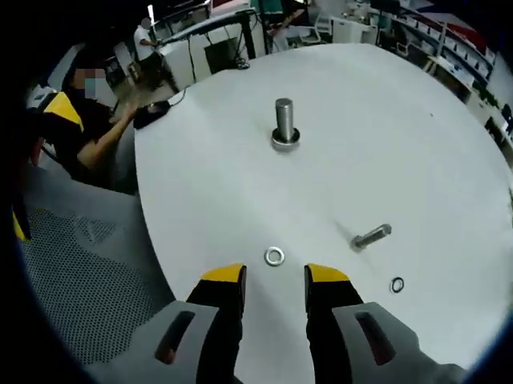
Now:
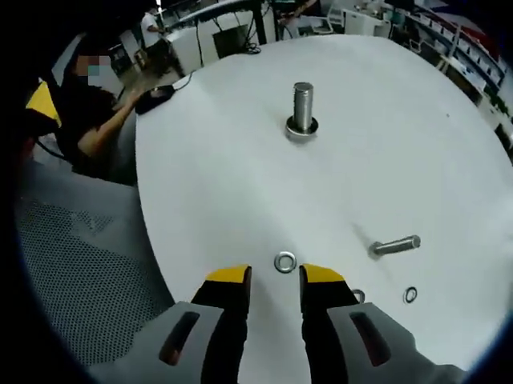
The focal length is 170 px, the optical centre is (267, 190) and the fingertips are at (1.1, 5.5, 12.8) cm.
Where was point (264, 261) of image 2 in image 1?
[255, 256]
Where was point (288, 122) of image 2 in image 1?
[273, 134]
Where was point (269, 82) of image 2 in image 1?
[257, 97]
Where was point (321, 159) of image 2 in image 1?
[304, 165]
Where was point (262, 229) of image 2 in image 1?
[252, 228]
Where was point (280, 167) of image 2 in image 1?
[266, 174]
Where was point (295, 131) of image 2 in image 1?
[279, 141]
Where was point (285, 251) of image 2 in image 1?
[273, 247]
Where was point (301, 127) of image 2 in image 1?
[284, 138]
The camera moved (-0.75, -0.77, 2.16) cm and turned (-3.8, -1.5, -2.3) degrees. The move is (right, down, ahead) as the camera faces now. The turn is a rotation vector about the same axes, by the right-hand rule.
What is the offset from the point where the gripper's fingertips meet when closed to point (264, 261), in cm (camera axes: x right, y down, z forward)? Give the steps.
Match in image 1: (255, 256)
Lens distortion: small
Without the rotation = (255, 256) rotated by (3.8, 1.5, 2.3) degrees = (257, 243)
Disparity in y = 243 − 261 = -18 px
Pixels from centre = 243 − 190 = 53 px
Depth = (focal length × move down − pixels from centre × move ahead) / disparity = (170 × (-0.77) − 53 × 2.16) / (-18) = (-130.9 − 114.48) / (-18) = -245.38 / (-18) = 13.6 cm
Right of the camera ≈ -0.3 cm
Down from the camera ≈ 6.0 cm
From the fingertips = (right, down, depth) − fingertips = (-0.3, 6.0, 13.6) − (1.1, 5.5, 12.8) = (-1.4, 0.5, 0.8) cm
If I closed now, would that point be between the fingertips? maybe
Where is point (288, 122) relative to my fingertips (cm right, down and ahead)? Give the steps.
Match in image 1: (273, 134)
Lens distortion: small
Without the rotation = (273, 134) rotated by (3.8, 1.5, 2.3) degrees = (280, 122)
Disparity in x = 280 − 288 = -8 px, too small to triangulate
Depth by eye ≈ 17.9 cm
Right of the camera ≈ 2.3 cm
Down from the camera ≈ -7.7 cm
From the fingertips = (right, down, depth) − fingertips = (2.3, -7.7, 17.9) − (1.1, 5.5, 12.8) = (1.2, -13.2, 5.1) cm
If I closed now, would that point be between the fingertips? no
